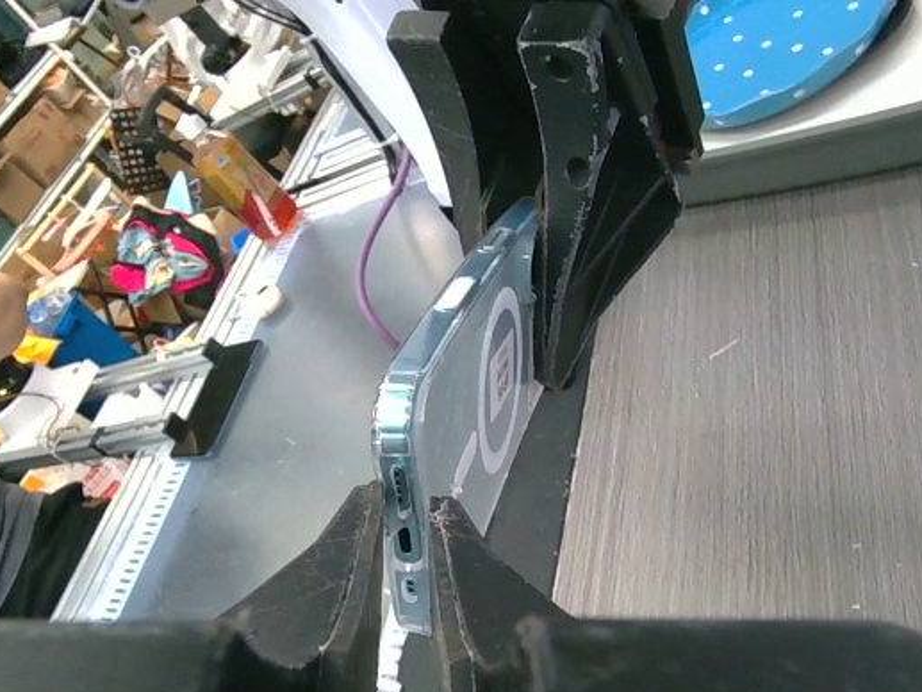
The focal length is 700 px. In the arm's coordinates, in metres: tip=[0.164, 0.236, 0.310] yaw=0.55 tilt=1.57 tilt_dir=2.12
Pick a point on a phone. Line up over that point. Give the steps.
Phone: pixel (466, 420)
Spot straight below the gripper: (407, 511)
Error right in the image ≈ 0.008 m
Error up in the image ≈ 0.034 m
Image right, in the arm's axes = (cos(yaw), sin(yaw)) = (cos(0.55), sin(0.55)) = (0.853, 0.523)
Image up, in the arm's axes = (-sin(yaw), cos(yaw)) = (-0.523, 0.853)
Move = error right × image right + error up × image up = 0.008 × (0.853, 0.523) + 0.034 × (-0.523, 0.853) = (-0.011, 0.033) m
New position = tip + move = (0.164, 0.236) + (-0.011, 0.033) = (0.153, 0.269) m
Distance to move = √((-0.011)² + 0.033²) = 0.035 m
Lined up already (within 0.02 m)? 0.035 ≥ 0.02, so no
